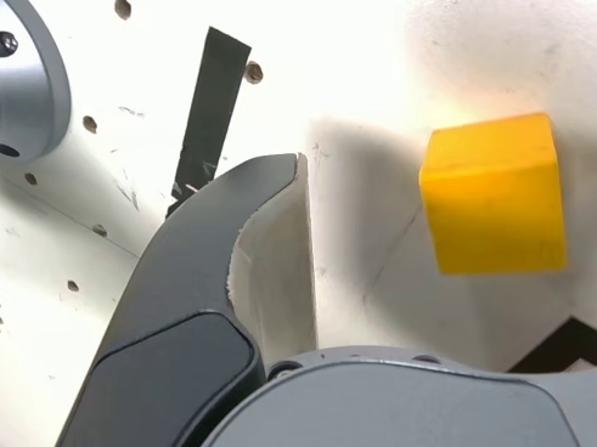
**Question:** Is `depth(the yellow cube at (495, 193)) - depth(the straight black tape strip)` positive or negative?
**Answer:** Negative

**Question:** With only leftward moves allowed in the camera's view, which of the yellow cube at (495, 193) or the straight black tape strip should be moved to close the gap between them?
**Answer:** The yellow cube

**Question:** Name the side of the yellow cube at (495, 193) where the straight black tape strip is, left or right.
**Answer:** Left

**Question:** With only the camera's flash as light, would the straight black tape strip receive less flash light than the yellow cube at (495, 193)?
**Answer:** Yes

